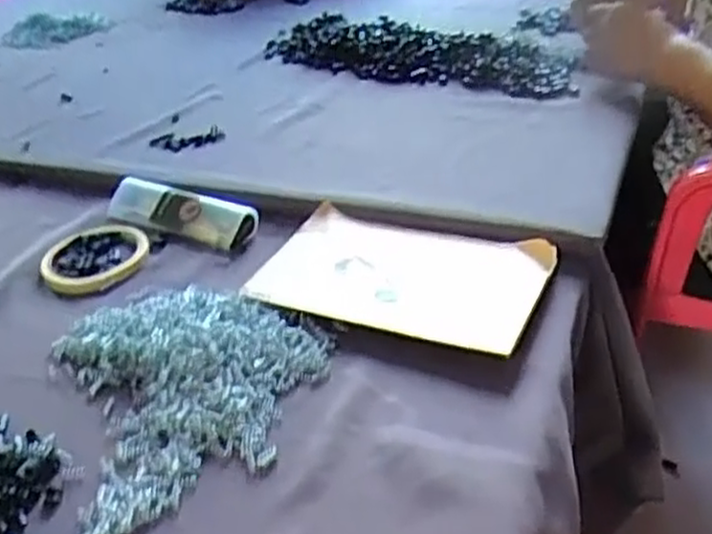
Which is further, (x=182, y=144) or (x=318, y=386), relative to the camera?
(x=182, y=144)

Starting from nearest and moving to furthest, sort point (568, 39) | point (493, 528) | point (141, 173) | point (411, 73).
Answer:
point (493, 528)
point (141, 173)
point (411, 73)
point (568, 39)

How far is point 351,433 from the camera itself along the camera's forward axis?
46.5 cm

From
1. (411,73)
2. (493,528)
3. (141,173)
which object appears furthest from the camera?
(411,73)

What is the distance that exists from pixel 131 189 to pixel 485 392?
42.1 centimetres

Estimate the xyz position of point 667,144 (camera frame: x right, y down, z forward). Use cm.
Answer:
(39.4, -15.6, 98.1)

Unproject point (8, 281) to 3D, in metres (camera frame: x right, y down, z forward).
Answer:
(-0.300, 0.013, 0.638)

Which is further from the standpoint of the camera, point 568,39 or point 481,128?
point 568,39

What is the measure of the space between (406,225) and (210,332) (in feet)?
0.72

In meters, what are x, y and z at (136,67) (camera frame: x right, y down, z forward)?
(-0.396, -0.360, 1.344)

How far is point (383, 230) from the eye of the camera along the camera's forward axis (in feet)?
2.17

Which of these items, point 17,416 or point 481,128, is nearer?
point 17,416

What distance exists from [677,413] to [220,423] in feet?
3.77

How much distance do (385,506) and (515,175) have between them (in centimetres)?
53.6

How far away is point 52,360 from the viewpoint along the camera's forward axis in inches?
21.03

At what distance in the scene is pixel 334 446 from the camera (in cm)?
45.6

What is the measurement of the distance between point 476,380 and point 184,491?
198 mm

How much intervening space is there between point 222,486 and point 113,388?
0.12m

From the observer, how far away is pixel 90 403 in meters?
0.49

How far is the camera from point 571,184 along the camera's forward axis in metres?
0.89

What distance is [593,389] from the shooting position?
65.7 centimetres

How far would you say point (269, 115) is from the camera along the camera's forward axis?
907mm

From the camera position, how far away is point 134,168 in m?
0.79
